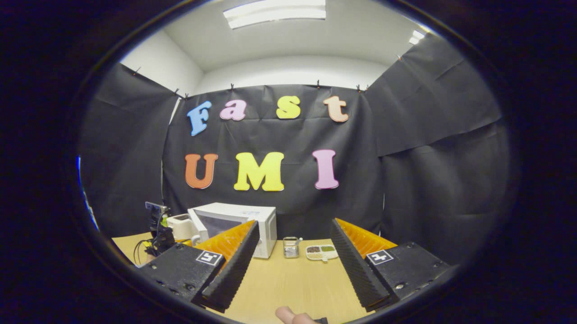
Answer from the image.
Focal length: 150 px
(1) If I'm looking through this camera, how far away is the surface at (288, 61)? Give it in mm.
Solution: Approximately 1430 millimetres.
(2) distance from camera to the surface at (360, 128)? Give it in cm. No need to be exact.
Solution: That's 101 centimetres.
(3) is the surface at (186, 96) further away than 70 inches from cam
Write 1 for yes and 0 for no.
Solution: 0
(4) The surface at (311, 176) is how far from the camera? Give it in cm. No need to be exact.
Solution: Depth: 97 centimetres.
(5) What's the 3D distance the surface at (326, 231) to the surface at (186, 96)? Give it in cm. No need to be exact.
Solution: Looks like 192 centimetres.
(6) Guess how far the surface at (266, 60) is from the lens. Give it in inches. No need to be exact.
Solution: That's 58 inches.
